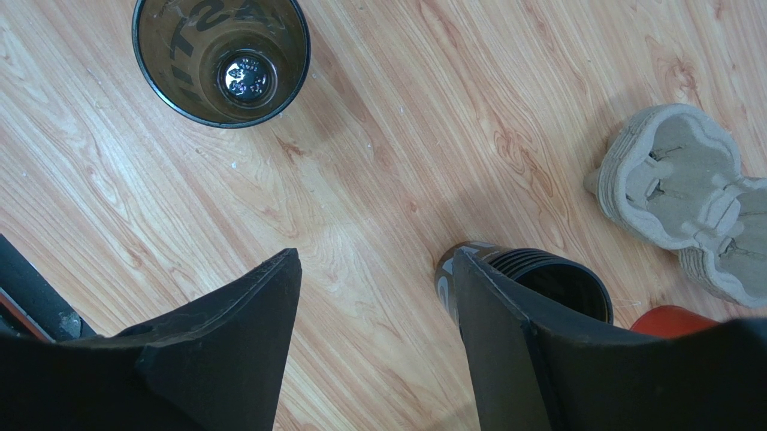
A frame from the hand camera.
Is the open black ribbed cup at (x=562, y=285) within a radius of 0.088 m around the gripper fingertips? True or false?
False.

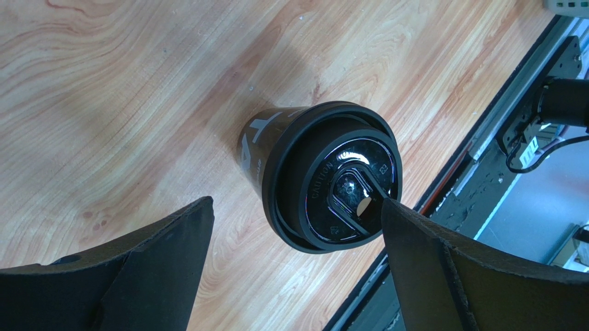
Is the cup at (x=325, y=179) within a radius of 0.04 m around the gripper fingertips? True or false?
True.

